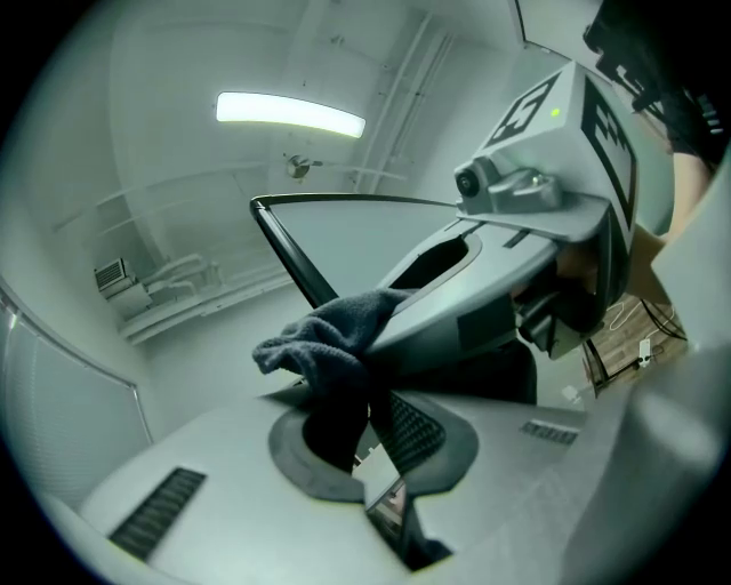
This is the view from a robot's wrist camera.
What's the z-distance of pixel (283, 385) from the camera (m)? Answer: About 1.45 metres
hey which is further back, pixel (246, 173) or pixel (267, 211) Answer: Pixel (246, 173)
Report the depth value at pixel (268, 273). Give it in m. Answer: About 1.68 metres
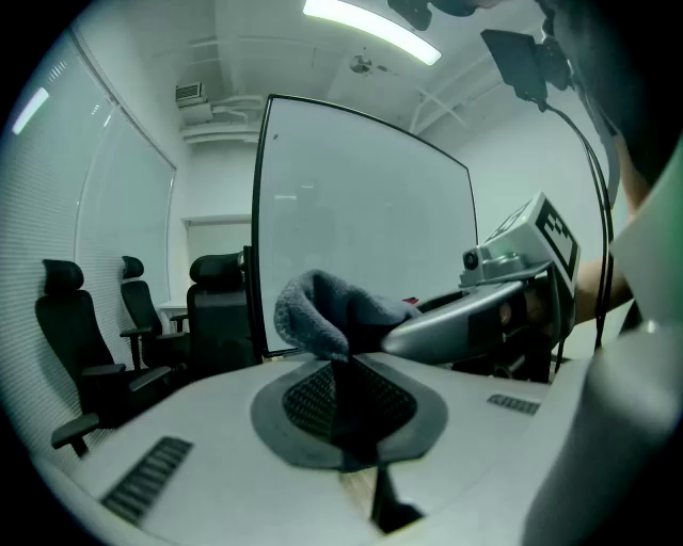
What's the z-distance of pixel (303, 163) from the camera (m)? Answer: About 0.42 metres
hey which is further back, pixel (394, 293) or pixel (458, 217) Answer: Pixel (458, 217)
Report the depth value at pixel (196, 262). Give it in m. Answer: About 0.62 metres
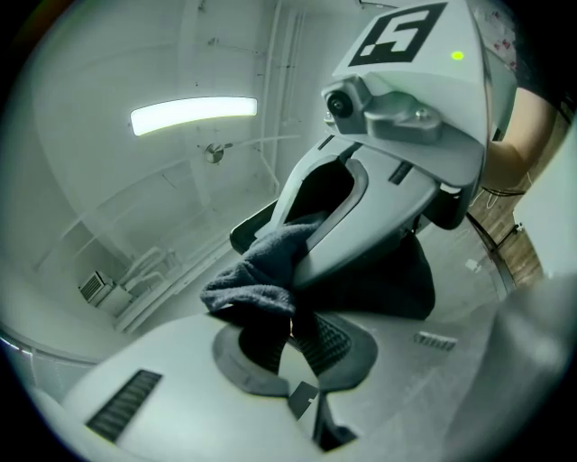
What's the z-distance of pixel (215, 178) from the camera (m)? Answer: About 1.77 metres
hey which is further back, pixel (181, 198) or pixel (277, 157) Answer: Pixel (277, 157)
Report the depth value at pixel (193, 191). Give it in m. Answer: About 1.58 metres
